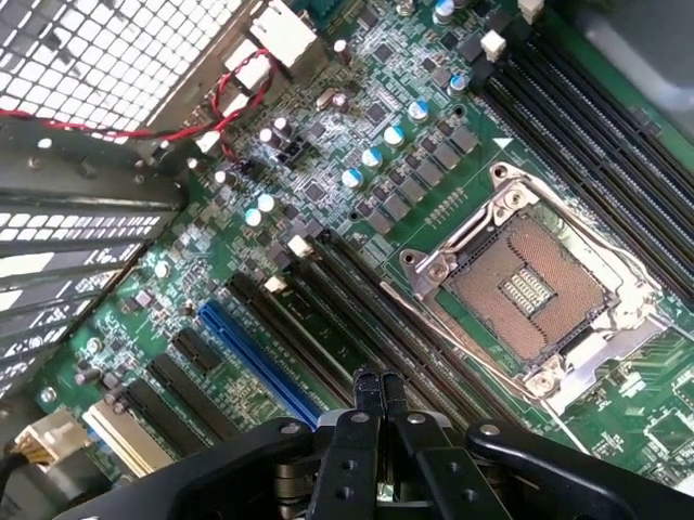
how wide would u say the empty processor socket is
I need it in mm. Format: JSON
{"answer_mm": 58}
